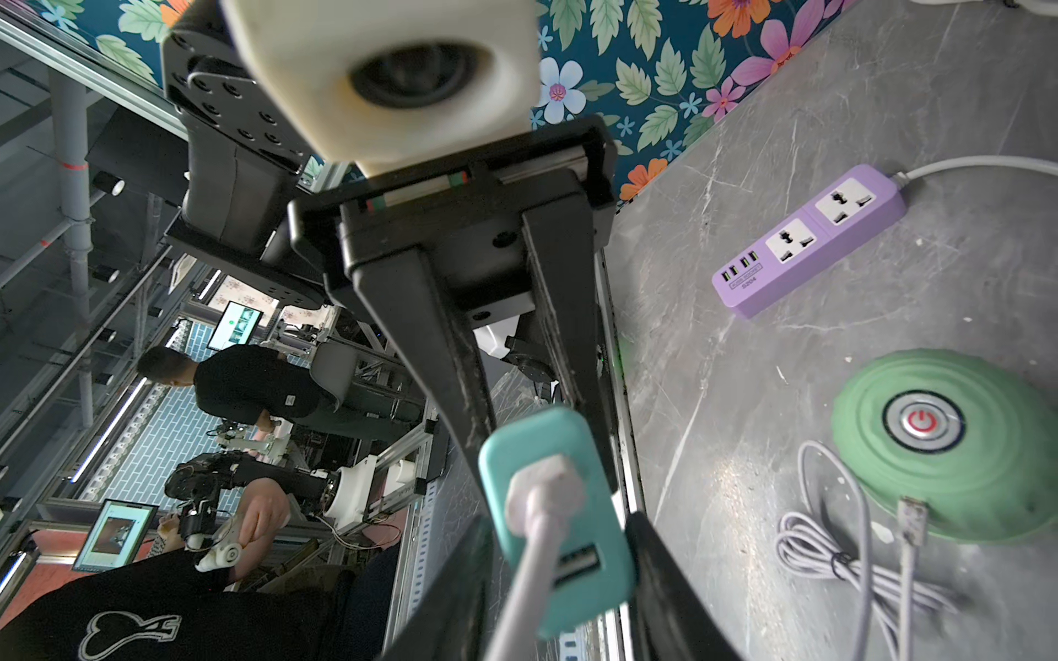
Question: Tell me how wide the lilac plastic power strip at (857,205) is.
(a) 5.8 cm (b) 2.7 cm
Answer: a

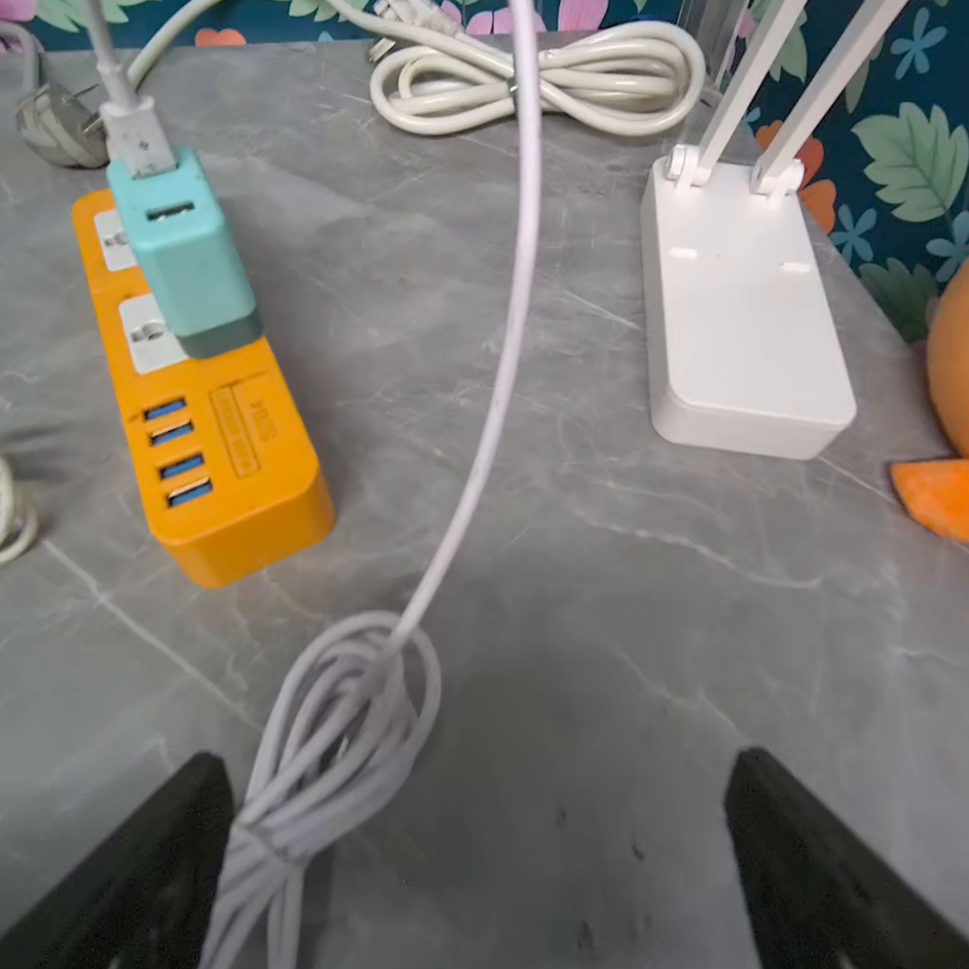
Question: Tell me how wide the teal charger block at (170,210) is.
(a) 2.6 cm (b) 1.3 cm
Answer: a

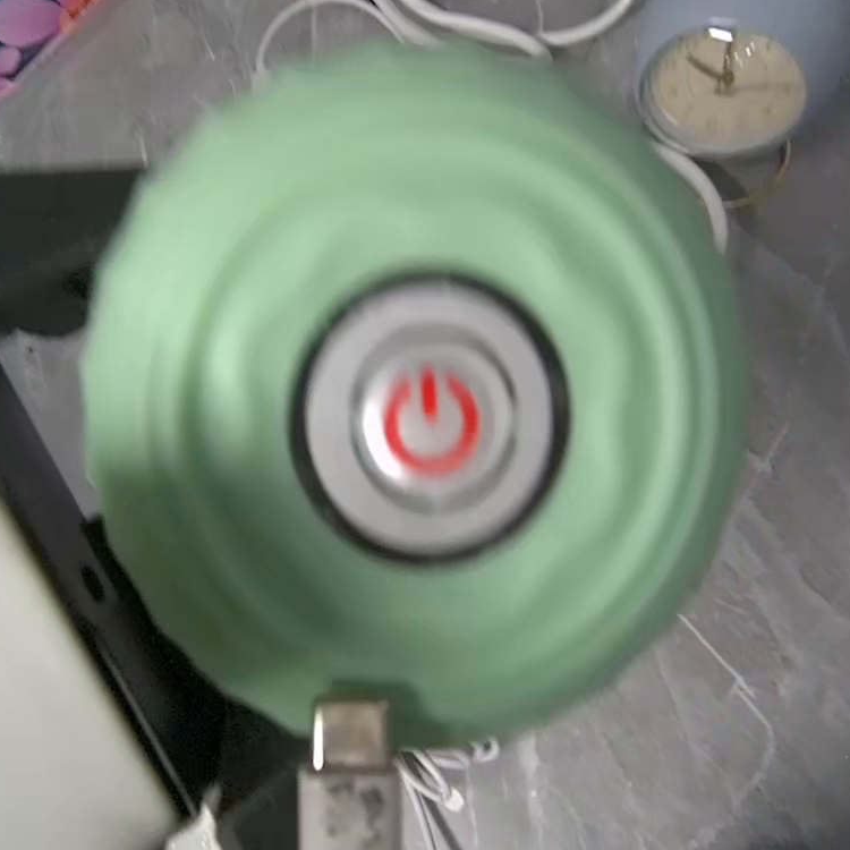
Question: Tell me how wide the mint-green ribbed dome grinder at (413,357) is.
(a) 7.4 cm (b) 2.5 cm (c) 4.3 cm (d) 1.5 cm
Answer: a

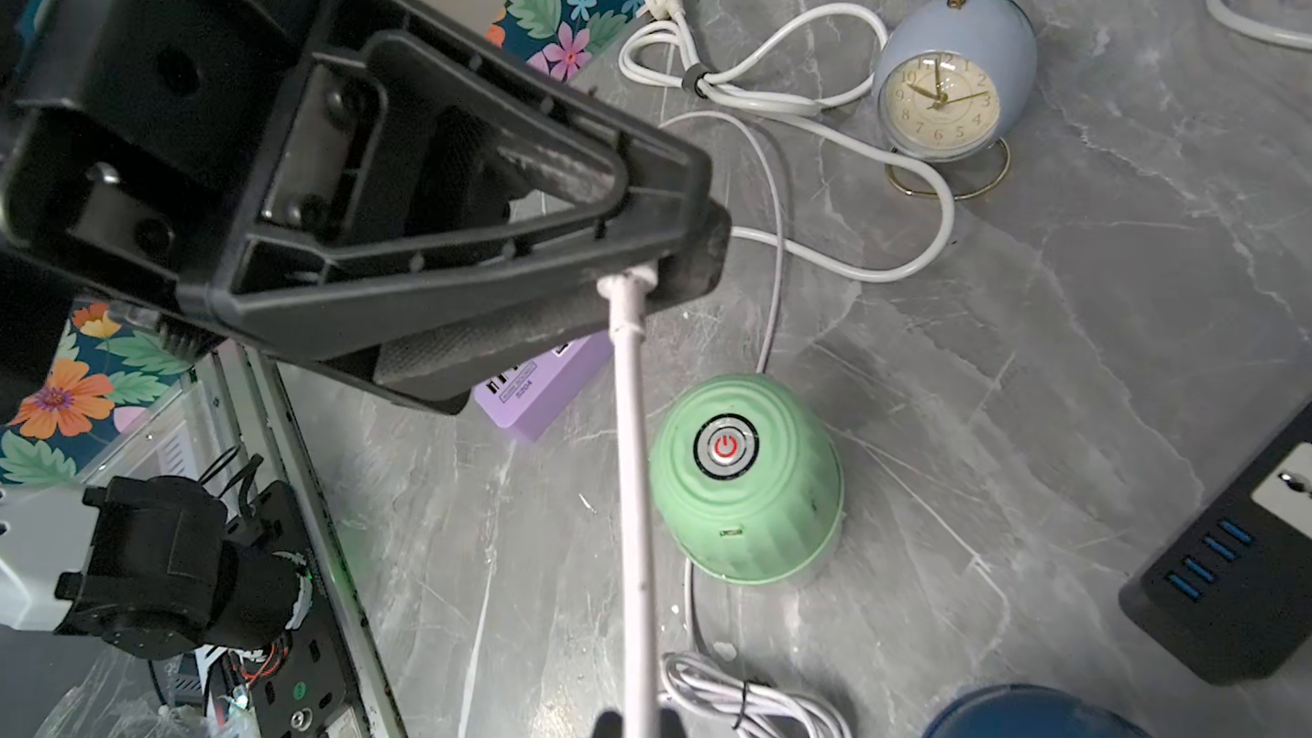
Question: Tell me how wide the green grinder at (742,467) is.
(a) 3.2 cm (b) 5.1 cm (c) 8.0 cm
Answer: c

